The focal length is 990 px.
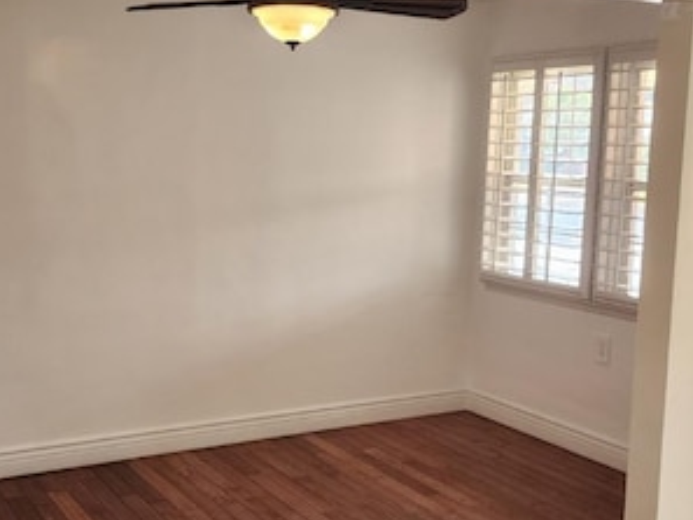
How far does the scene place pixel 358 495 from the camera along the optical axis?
4346 mm

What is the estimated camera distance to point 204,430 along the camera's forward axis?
4.90 metres

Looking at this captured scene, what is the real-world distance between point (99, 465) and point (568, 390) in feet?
7.76

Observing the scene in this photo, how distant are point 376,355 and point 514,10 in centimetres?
198

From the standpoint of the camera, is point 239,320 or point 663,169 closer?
point 663,169

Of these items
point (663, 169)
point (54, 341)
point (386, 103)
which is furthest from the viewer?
point (386, 103)

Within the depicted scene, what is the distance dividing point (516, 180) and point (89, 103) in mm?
2271

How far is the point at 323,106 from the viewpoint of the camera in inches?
199

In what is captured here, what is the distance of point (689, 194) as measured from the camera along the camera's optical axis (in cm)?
289

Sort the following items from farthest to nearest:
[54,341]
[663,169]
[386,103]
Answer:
[386,103] → [54,341] → [663,169]

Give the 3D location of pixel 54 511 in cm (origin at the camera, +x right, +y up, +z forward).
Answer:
(-120, -104, 400)

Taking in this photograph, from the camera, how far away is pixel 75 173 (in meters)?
4.40

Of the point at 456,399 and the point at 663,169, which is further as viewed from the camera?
the point at 456,399

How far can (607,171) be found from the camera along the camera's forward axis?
4.72 m

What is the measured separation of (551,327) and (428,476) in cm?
108

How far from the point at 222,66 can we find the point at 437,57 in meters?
1.27

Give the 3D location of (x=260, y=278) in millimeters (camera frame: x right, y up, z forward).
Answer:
(-438, -95, 4974)

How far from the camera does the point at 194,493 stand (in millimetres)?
4283

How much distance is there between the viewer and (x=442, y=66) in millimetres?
5395

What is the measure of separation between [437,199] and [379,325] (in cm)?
78

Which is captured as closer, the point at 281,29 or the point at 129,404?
the point at 281,29

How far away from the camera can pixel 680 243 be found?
2.90 metres

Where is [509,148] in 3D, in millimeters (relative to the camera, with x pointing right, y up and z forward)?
(877, 602, 5376)
